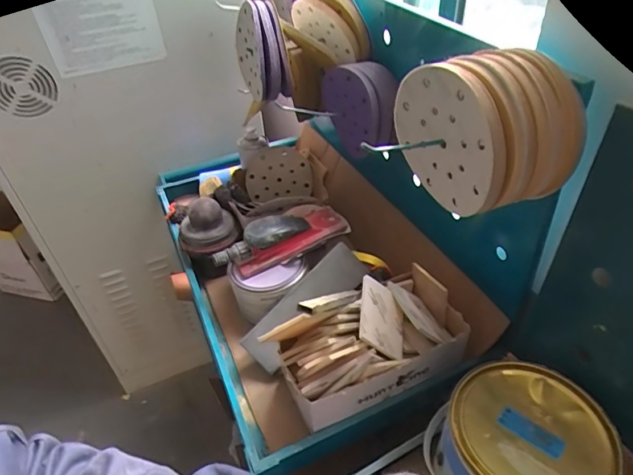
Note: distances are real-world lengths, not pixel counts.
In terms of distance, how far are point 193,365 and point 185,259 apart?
78.6cm

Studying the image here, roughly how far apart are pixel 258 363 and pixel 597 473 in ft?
1.49

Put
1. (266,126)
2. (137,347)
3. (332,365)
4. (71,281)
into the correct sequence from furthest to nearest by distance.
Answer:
(137,347), (71,281), (266,126), (332,365)

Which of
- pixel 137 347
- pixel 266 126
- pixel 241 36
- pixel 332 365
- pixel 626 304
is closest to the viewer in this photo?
pixel 626 304

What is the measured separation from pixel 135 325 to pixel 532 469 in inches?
47.46

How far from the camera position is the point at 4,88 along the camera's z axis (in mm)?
1072

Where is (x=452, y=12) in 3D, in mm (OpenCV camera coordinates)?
(211, -347, 695)

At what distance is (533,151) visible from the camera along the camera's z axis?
0.38 metres

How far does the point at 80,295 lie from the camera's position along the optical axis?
1.26 metres

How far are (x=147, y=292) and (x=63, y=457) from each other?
1.07m

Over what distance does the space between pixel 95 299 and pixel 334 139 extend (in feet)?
2.64

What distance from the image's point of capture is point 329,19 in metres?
0.64

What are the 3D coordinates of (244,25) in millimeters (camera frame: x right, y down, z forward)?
(-104, -305, 650)

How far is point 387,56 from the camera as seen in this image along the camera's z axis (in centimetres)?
66.4

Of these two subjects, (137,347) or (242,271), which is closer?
(242,271)

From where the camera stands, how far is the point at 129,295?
4.201 ft

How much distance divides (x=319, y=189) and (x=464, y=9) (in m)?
0.37

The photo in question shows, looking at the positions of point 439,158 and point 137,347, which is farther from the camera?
point 137,347

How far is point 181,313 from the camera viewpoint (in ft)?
4.56

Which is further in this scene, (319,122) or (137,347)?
(137,347)

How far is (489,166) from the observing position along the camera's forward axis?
37.6 cm

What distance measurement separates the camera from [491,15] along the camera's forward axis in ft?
2.26

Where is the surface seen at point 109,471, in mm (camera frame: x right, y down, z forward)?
(-121, 136, 262)
